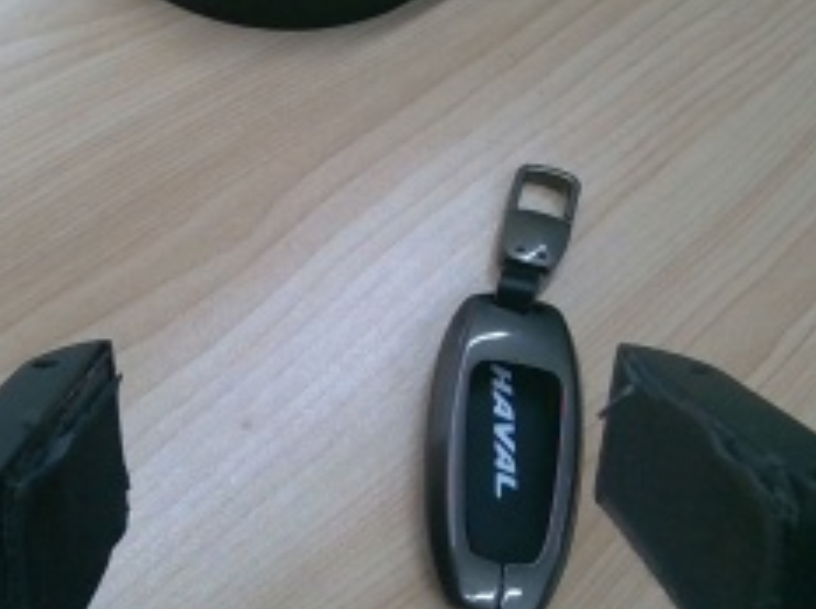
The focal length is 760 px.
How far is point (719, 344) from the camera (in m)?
0.24
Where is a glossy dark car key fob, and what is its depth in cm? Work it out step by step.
Location: (502, 453)
Endpoints: (432, 393), (579, 393)
Size in the image = 579 - 432 = 147 px
Real size ≈ 4.0 cm
Distance from the camera = focal length × real size / size in the image = 760 × 4.0 / 147 = 20.7 cm
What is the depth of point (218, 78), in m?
0.26
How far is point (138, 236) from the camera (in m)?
0.23
